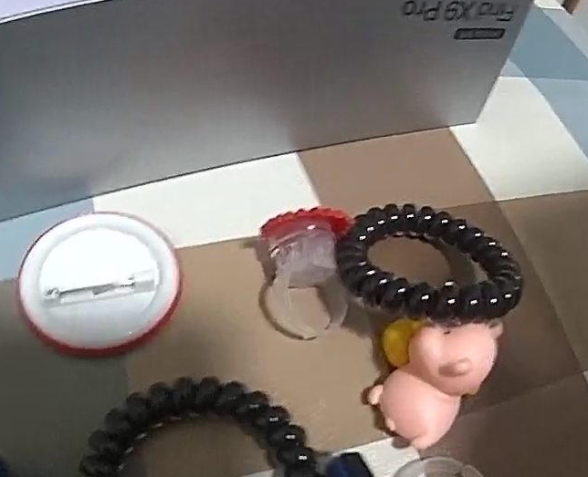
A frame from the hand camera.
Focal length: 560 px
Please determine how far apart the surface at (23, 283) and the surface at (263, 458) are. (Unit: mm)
74 millimetres
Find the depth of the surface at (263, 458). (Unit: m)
0.120 metres
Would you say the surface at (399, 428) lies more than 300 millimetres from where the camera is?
No
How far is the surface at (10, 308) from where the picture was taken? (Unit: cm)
12.8 centimetres
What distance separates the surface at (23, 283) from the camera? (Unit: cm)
13.0 centimetres
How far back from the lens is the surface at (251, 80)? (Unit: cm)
14.5 centimetres
